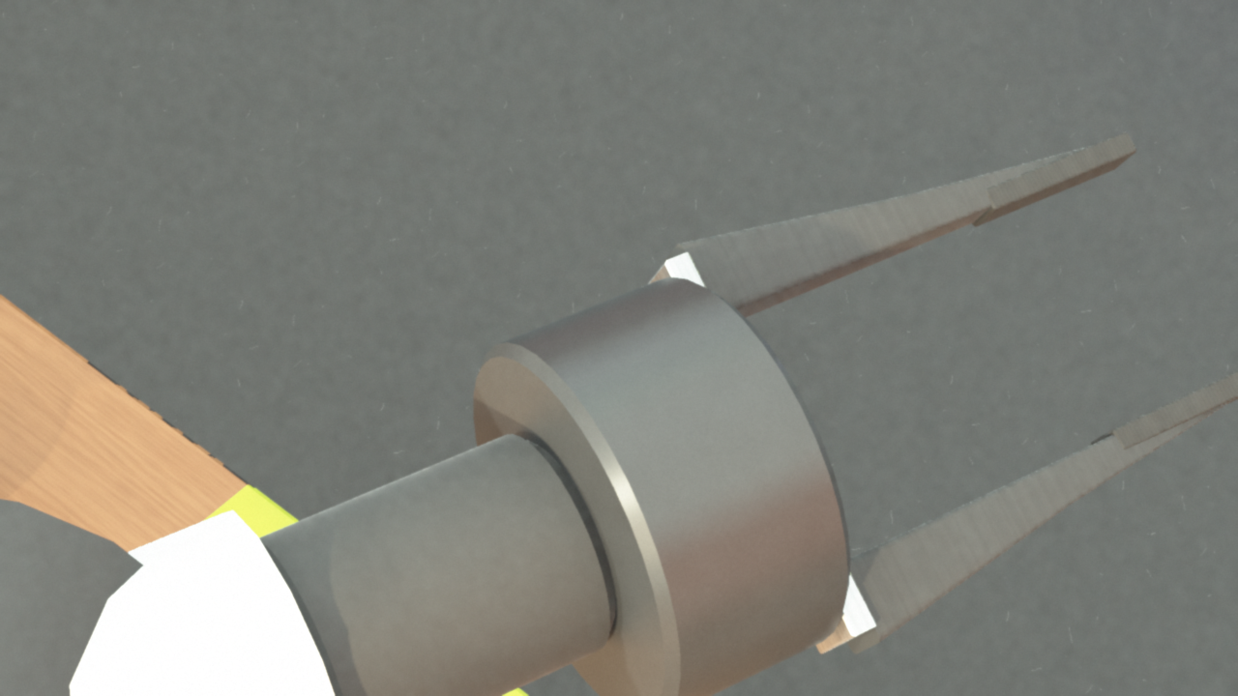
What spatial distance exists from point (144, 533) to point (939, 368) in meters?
1.10

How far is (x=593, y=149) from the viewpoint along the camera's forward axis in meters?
1.86

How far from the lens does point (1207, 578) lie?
5.206 feet

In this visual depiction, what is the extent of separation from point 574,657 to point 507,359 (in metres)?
0.06

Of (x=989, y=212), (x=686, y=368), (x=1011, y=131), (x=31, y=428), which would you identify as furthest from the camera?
(x=1011, y=131)

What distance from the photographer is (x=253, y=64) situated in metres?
1.92

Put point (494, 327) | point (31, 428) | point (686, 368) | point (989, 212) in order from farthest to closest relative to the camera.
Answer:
1. point (494, 327)
2. point (31, 428)
3. point (989, 212)
4. point (686, 368)

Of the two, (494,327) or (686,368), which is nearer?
(686,368)

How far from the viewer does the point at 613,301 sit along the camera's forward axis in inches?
17.43

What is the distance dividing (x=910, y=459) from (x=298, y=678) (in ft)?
4.24

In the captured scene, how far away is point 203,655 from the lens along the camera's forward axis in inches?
15.12

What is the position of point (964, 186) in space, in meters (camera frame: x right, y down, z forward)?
(0.076, -0.036, 0.484)

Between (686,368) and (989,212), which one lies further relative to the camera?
(989,212)

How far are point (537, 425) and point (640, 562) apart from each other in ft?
0.13

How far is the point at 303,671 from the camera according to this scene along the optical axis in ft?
1.27

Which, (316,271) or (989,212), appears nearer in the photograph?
(989,212)

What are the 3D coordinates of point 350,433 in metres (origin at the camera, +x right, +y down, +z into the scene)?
(-0.202, 0.064, 1.651)

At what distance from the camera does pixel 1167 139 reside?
74.30 inches

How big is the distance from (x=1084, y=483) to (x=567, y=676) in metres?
1.08

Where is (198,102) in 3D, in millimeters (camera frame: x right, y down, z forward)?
(-360, -210, 1882)

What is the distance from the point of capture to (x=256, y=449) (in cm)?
163.9

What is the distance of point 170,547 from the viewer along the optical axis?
402mm
